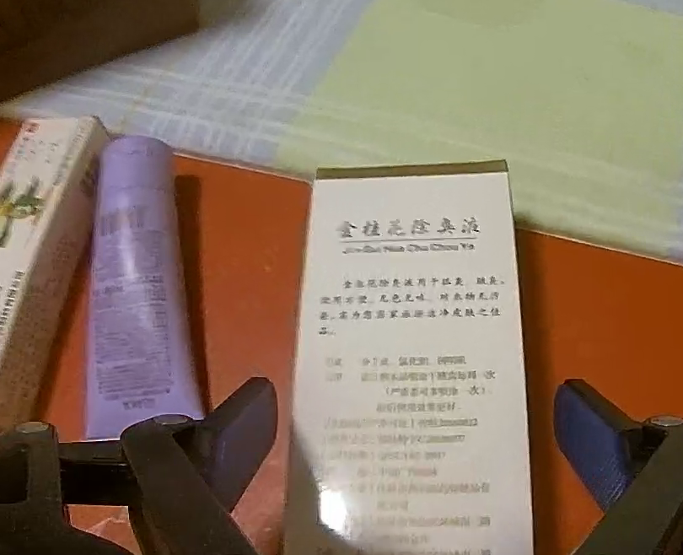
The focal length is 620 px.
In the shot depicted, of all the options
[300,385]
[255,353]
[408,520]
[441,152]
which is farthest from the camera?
[441,152]

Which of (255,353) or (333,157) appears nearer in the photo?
(255,353)

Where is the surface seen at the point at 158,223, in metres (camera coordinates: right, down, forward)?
(-0.063, -0.018, 0.210)

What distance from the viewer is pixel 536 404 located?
0.18 meters

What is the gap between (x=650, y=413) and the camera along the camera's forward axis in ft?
0.56

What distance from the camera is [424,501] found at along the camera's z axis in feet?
0.46

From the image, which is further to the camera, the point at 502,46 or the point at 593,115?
the point at 502,46

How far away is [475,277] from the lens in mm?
165

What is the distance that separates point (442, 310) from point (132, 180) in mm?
121

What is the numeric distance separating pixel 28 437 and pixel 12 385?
12.9cm

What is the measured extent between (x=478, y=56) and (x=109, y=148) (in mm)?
152

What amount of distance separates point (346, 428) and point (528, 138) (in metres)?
0.13

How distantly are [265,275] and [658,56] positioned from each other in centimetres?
18.4

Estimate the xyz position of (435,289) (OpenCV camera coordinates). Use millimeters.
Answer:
(25, 3, 165)

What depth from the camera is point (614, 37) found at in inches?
9.41

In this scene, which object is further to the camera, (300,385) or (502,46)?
(502,46)

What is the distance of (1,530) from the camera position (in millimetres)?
63

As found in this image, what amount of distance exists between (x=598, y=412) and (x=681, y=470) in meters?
0.03

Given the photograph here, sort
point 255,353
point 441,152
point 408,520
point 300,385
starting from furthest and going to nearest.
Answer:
1. point 441,152
2. point 255,353
3. point 300,385
4. point 408,520

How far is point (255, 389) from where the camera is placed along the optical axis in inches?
5.62

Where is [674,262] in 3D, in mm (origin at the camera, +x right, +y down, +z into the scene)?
(112, -4, 192)

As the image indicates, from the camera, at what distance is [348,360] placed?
6.30 inches

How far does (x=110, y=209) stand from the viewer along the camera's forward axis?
0.21 m
